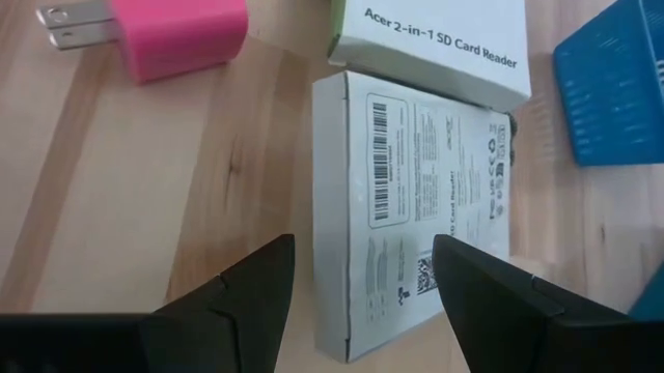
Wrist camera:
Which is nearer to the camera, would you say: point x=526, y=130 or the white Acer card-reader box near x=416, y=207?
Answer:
The white Acer card-reader box near x=416, y=207.
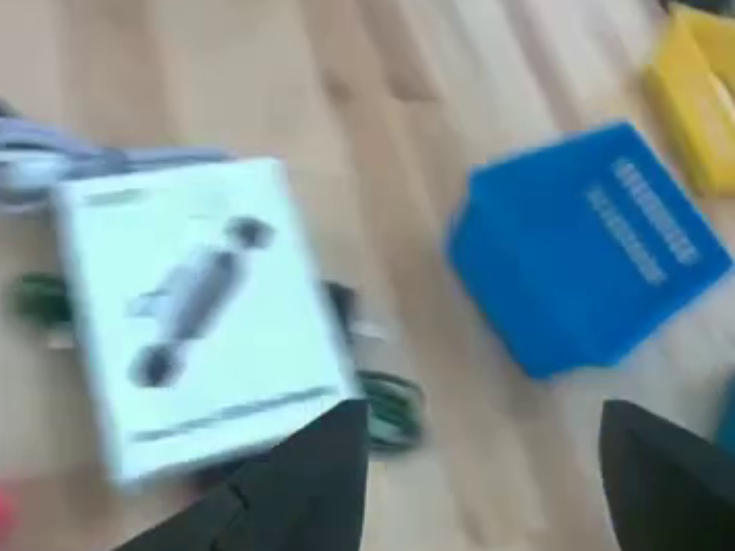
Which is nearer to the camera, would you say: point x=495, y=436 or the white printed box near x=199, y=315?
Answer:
The white printed box near x=199, y=315.
